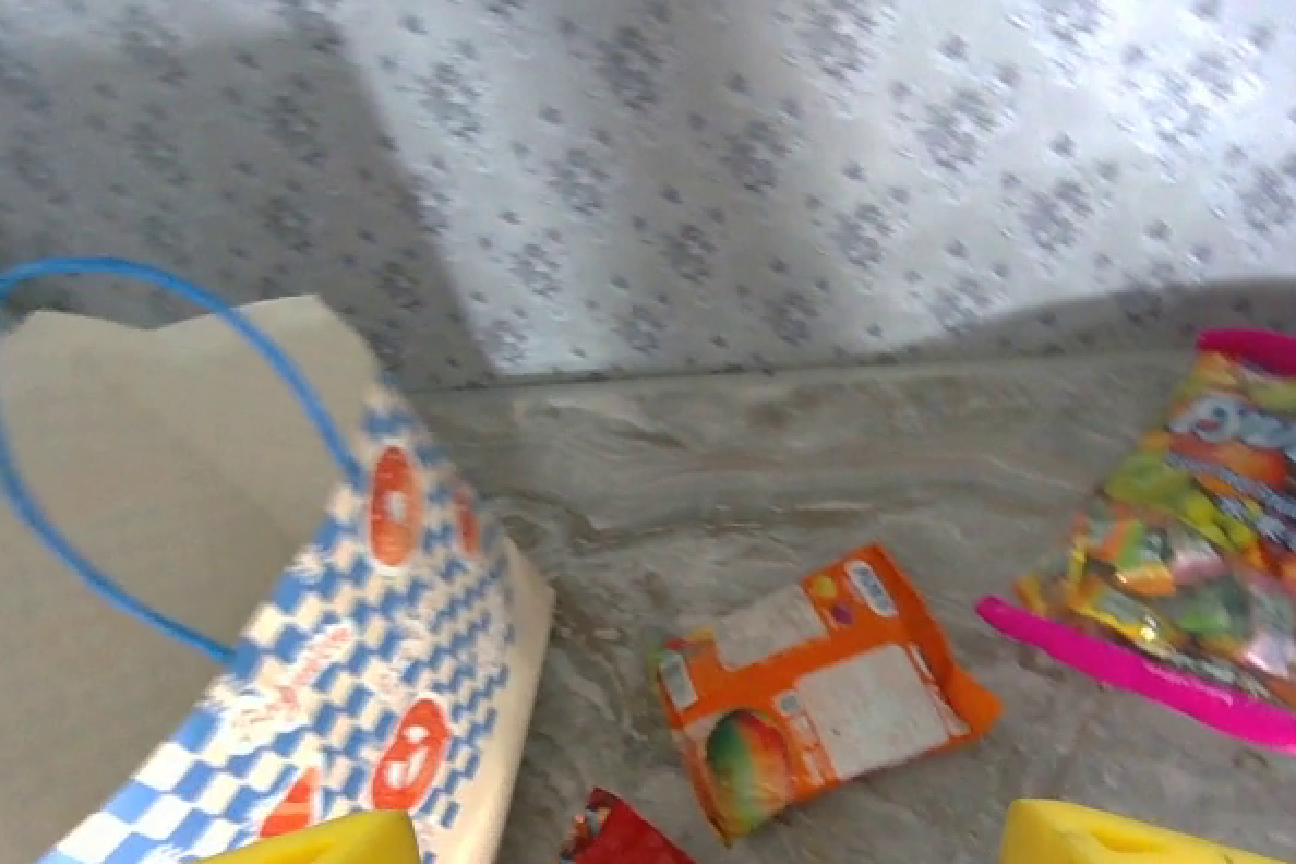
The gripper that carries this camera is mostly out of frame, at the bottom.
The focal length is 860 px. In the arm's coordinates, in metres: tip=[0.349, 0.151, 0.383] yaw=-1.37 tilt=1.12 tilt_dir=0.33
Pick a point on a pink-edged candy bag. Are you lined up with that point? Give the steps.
Pink-edged candy bag: pixel (1244, 524)
Spot straight below the gripper: below the image
Error right in the image: about 0.197 m
Error up in the image: about 0.223 m
Image right, in the arm's axes = (cos(yaw), sin(yaw)) = (cos(-1.37), sin(-1.37)) = (0.199, -0.980)
Image up, in the arm's axes = (-sin(yaw), cos(yaw)) = (0.980, 0.199)
Move = error right * image right + error up * image up = 0.197 * (0.199, -0.980) + 0.223 * (0.980, 0.199) = (0.258, -0.149) m
Goal = tip + move = (0.349, 0.151) + (0.258, -0.149) = (0.607, 0.002) m
Distance to move = sqrt(0.258^2 + (-0.149)^2) = 0.298 m
Lined up (within 0.02 m)? 0.298 >= 0.02, so no
